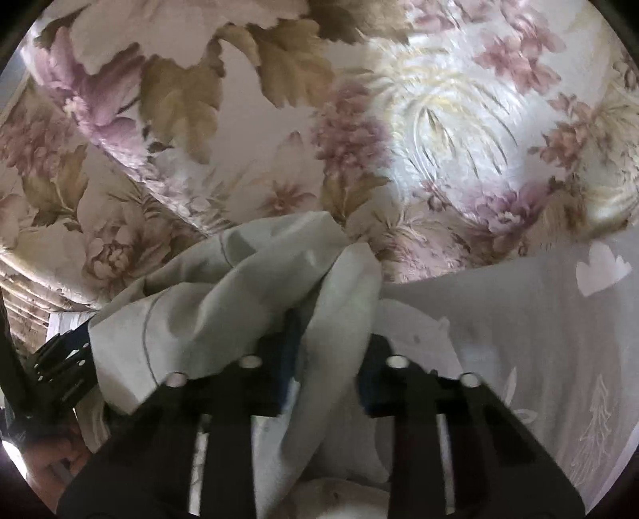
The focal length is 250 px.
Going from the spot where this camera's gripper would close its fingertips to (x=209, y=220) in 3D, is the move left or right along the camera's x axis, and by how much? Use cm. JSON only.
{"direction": "left", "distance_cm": 8.6}

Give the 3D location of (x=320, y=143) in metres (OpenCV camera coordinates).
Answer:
(0.000, -0.092, 0.188)

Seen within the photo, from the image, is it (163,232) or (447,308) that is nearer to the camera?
(447,308)

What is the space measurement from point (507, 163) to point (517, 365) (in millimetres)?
135

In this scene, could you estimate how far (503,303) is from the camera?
10.7 cm

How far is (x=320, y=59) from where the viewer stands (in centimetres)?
13.1

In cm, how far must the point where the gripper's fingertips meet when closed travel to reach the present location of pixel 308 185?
12.5

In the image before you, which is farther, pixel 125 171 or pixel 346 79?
pixel 346 79

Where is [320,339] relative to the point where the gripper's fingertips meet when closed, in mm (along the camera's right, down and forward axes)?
(-1, -1, -28)

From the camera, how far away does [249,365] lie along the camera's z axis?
0.264 ft

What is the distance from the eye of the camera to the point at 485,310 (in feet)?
0.36

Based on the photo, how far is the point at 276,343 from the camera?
0.315ft

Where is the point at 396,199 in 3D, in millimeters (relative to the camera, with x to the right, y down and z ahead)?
(90, -66, 271)

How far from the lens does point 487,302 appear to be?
11.1 centimetres

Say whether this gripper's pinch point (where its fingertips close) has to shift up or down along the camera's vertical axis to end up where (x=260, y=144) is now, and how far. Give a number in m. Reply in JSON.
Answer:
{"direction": "up", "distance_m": 0.111}

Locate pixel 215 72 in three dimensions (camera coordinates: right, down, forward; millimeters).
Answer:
(-55, -98, 95)

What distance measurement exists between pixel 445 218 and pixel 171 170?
0.26 meters

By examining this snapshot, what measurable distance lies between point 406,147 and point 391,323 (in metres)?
0.15

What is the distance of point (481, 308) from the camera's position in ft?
0.36

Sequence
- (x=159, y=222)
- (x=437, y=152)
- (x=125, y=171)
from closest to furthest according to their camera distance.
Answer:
(x=125, y=171)
(x=437, y=152)
(x=159, y=222)

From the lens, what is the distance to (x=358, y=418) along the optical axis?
0.337 feet

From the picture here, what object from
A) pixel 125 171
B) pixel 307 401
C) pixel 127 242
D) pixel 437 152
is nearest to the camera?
pixel 307 401

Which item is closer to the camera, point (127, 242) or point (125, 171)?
point (125, 171)

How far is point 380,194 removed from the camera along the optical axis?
27.1 centimetres

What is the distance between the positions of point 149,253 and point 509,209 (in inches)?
16.02

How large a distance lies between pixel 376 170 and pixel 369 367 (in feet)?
0.68

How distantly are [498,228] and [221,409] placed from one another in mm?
246
